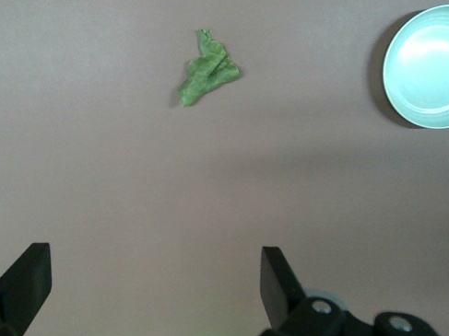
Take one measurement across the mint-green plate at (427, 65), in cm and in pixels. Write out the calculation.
Physical span: about 19.0 cm
Edge pixels: (426, 10), (426, 127)
Apparent span = 127 - 10 = 117 px
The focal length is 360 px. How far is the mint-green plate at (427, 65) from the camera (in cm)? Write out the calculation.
Depth = focal length * physical span / apparent span = 360 * 19.0 / 117 = 58.5 cm
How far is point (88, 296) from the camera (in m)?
0.666
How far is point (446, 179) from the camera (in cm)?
62.9
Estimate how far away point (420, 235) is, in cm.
64.5
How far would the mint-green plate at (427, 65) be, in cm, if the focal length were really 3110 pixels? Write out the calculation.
Depth = focal length * physical span / apparent span = 3110 * 19.0 / 117 = 505.0 cm
